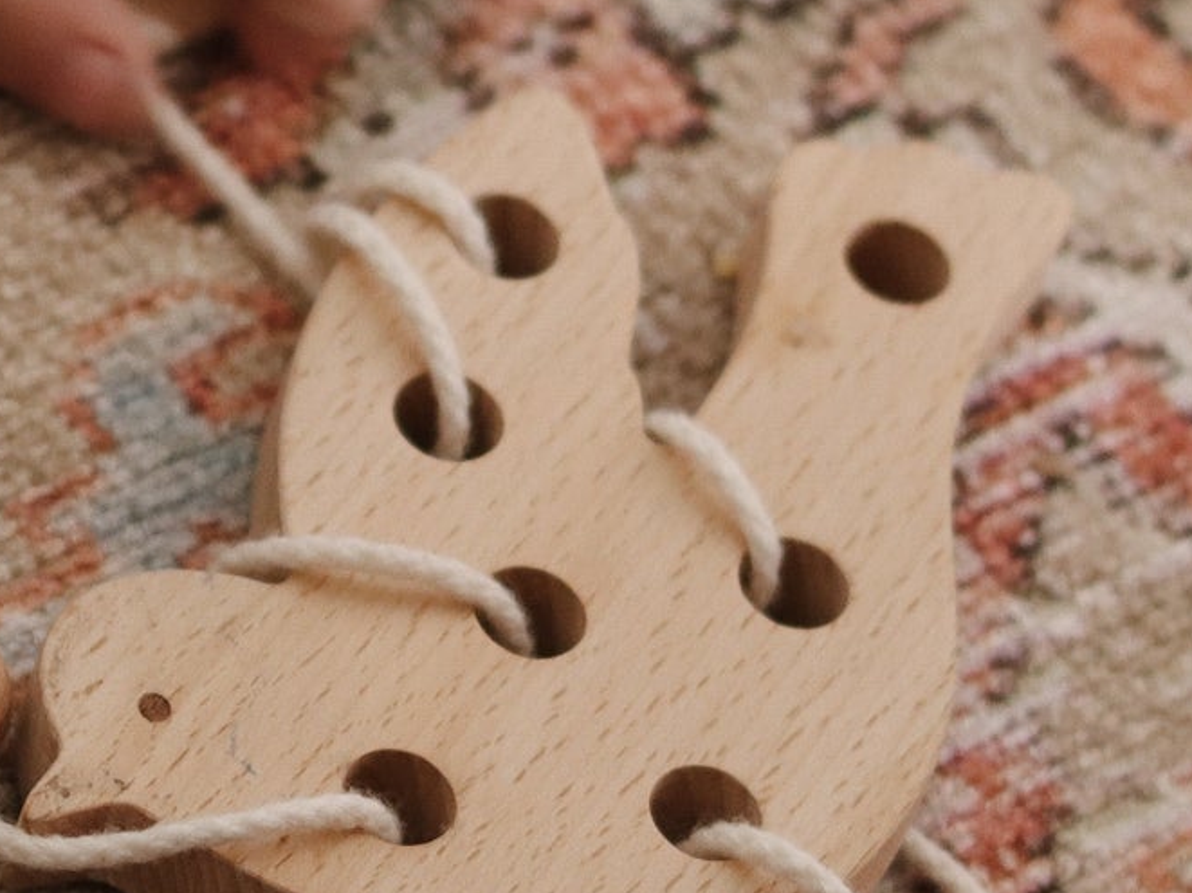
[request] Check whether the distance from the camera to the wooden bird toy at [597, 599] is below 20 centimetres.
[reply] No.
